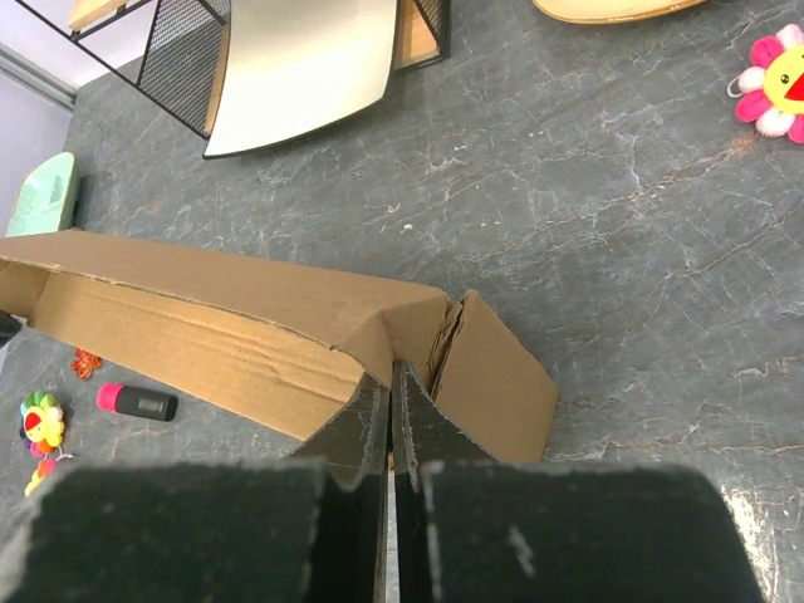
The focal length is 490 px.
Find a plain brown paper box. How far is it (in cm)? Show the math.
Position in the image: (269, 339)
Opposite edges: (262, 422), (287, 264)
Apparent size = sqrt((287 - 262)^2 + (422 - 264)^2) = 160 px
Real size: about 6.3 cm
Distance = focal length * real size / apparent size = 490 * 6.3 / 160 = 19.3 cm
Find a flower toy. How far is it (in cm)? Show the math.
Position in the image: (771, 84)
Opposite edges: (766, 37), (766, 135)
Apparent size = 135 - 37 = 98 px
Real size: about 5.7 cm
Distance = focal length * real size / apparent size = 490 * 5.7 / 98 = 28.5 cm
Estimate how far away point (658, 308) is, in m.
0.296
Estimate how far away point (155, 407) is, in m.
0.462
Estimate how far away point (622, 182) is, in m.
0.327
